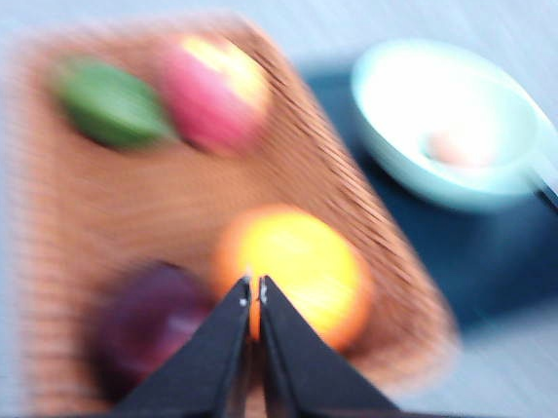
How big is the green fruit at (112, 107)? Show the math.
True span ≈ 9.6 cm
Edges: (54, 75), (166, 137)
Span in the image = sqrt((166 - 54)^2 + (137 - 75)^2) = 128 px
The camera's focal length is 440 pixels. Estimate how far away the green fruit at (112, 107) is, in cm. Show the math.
Distance = focal length * true span / span in the image = 440 * 9.6 / 128 = 33.0 cm
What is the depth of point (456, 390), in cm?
26.4
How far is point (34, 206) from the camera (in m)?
0.25
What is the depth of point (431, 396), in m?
0.26
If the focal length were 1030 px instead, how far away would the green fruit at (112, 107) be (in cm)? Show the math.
Distance = focal length * true span / span in the image = 1030 * 9.6 / 128 = 77.2 cm
